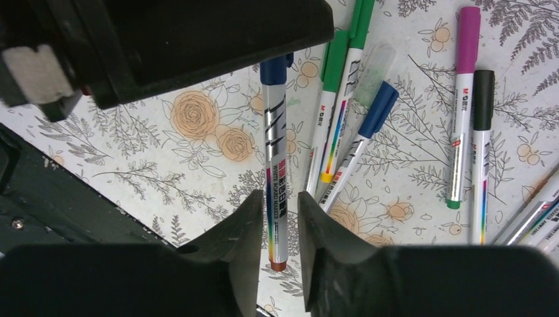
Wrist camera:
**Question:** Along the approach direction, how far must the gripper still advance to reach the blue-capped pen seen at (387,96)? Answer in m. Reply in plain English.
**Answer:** Measured along the approach axis, the fingertips are short of the blue-capped pen seen at (387,96) by 0.082 meters.

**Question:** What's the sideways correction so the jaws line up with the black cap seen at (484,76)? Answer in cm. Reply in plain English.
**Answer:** The lateral offset of the black cap seen at (484,76) from the gripper fingertips is 13.7 centimeters right.

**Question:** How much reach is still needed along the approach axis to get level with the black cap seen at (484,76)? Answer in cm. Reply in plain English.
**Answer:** Along where the gripper points, the separation between its tips and the black cap seen at (484,76) is 8.5 centimeters.

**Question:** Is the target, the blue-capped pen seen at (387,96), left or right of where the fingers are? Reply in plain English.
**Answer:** Relative to the gripper, the blue-capped pen seen at (387,96) is on the right.

